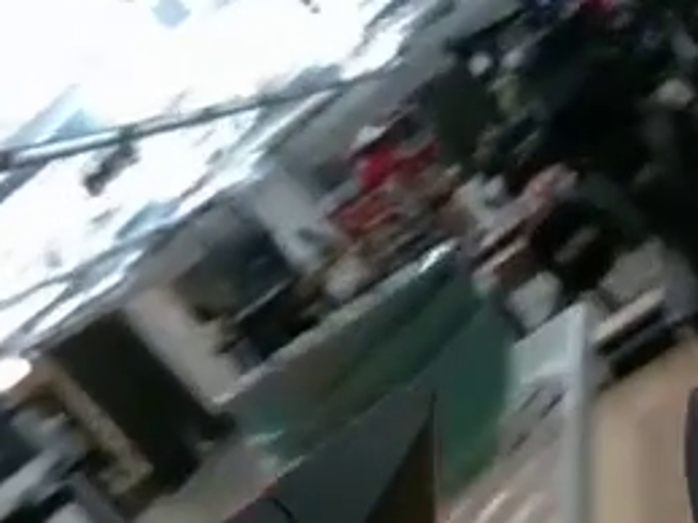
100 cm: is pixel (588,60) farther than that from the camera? nope
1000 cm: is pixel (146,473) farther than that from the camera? nope
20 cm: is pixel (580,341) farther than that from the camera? yep
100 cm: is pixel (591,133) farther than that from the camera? nope
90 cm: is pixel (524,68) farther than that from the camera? nope
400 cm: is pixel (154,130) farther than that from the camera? yep
